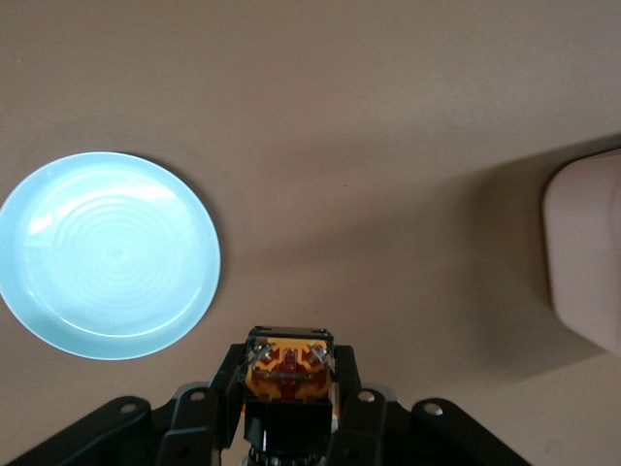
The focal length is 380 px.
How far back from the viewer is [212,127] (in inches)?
13.35

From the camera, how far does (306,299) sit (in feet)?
1.251

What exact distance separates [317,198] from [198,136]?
124 mm

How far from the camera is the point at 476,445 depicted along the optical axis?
3.68 inches

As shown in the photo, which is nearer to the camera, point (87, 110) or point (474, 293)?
point (87, 110)

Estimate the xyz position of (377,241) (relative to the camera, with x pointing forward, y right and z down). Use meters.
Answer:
(0.385, 0.066, 0.004)

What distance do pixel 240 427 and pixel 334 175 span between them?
0.277m

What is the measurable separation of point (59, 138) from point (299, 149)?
0.207 m

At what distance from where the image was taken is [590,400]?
0.468 meters

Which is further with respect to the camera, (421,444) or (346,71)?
(346,71)

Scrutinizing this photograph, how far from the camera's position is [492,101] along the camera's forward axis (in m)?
0.381

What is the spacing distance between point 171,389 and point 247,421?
0.914 ft

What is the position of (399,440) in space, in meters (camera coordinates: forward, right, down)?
(0.106, 0.024, 0.057)

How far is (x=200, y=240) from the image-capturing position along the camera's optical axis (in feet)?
1.132

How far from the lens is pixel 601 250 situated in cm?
33.0

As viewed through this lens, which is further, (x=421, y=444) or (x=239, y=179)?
(x=239, y=179)

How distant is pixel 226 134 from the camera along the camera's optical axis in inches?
13.47
